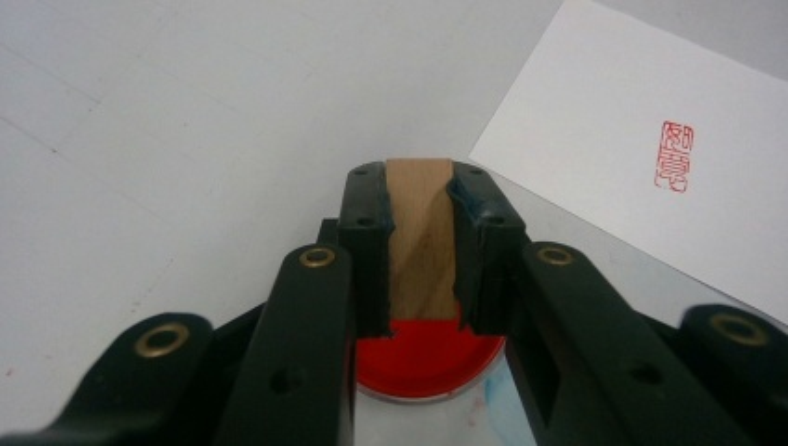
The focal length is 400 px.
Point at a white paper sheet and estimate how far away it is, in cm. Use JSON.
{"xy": [636, 131], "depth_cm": 17.8}
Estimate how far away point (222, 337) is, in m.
0.068
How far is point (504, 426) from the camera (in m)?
0.149
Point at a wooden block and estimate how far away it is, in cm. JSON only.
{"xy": [417, 177], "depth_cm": 10.0}
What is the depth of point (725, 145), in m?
0.174
